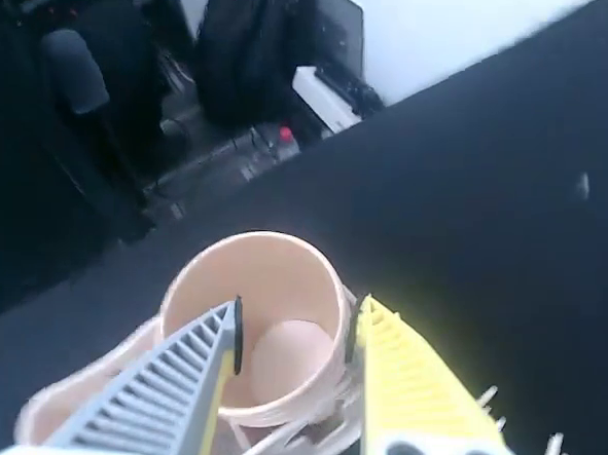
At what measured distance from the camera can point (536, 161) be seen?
431 mm

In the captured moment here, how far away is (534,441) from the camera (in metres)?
0.312

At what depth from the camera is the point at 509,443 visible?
31.3 cm

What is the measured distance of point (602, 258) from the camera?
0.374 meters

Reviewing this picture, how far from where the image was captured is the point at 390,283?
0.386m

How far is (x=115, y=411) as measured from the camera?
84mm

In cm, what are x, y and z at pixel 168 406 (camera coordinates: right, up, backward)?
(-2.6, -3.4, -8.9)

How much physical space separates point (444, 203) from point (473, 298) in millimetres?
92

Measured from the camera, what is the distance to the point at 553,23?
1.720 ft

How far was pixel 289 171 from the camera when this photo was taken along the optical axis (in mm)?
470

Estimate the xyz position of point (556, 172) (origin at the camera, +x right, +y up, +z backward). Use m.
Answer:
(0.222, 0.049, -0.422)

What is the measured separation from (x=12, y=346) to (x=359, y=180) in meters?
0.349

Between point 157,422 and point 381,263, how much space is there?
32.7 cm

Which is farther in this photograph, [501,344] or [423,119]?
[423,119]

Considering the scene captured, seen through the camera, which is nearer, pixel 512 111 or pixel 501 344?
pixel 501 344

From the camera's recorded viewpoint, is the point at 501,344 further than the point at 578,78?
No

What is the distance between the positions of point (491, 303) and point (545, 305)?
0.126 ft

